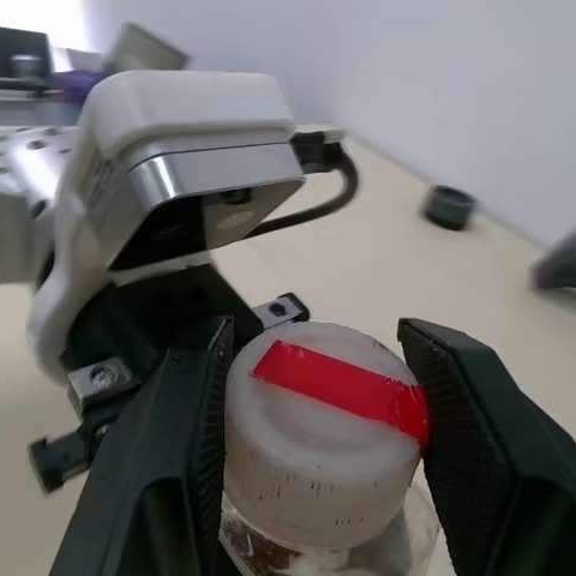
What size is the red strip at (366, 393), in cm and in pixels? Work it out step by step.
Actual size ≈ 3.1 cm
Edges: (266, 352), (428, 419)
Apparent size = √((428 - 266)² + (419 - 352)²) = 175 px
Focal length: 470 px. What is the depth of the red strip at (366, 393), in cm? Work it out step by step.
Depth = focal length · actual size / apparent size = 470 · 3.1 / 175 = 8.3 cm
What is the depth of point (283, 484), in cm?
7.8
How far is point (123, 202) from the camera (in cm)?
9.6
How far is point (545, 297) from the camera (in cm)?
49.8
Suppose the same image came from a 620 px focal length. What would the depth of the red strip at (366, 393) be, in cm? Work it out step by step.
Depth = focal length · actual size / apparent size = 620 · 3.1 / 175 = 11.0 cm
